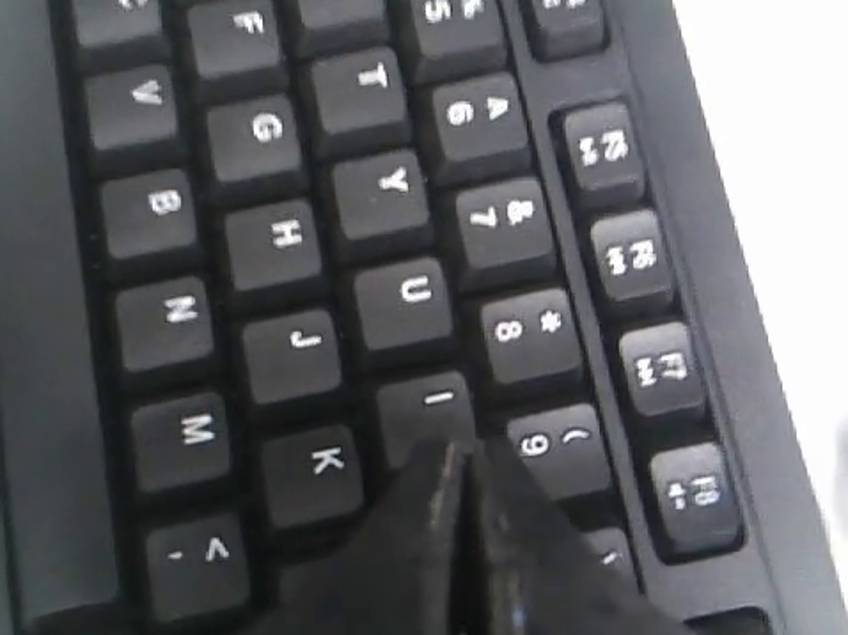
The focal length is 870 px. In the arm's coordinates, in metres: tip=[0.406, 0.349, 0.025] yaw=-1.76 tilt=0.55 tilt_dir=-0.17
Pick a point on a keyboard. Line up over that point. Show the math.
Keyboard: at (243, 144)
Spot straight below the gripper: (463, 541)
Offset right in the picture ≈ -0.038 m
Offset up in the picture ≈ 0.063 m
Picture right, in the arm's axes = (cos(yaw), sin(yaw)) = (cos(-1.76), sin(-1.76)) = (-0.188, -0.982)
Picture up, in the arm's axes = (-sin(yaw), cos(yaw)) = (0.982, -0.188)
Move = offset right × picture right + offset up × picture up = -0.038 × (-0.188, -0.982) + 0.063 × (0.982, -0.188) = (0.069, 0.025) m
New position = tip + move = (0.406, 0.349) + (0.069, 0.025) = (0.475, 0.374) m
Length of the move = √(0.069² + 0.025²) = 0.073 m
Lined up to begin with (within 0.02 m)? 0.073 ≥ 0.02, so no
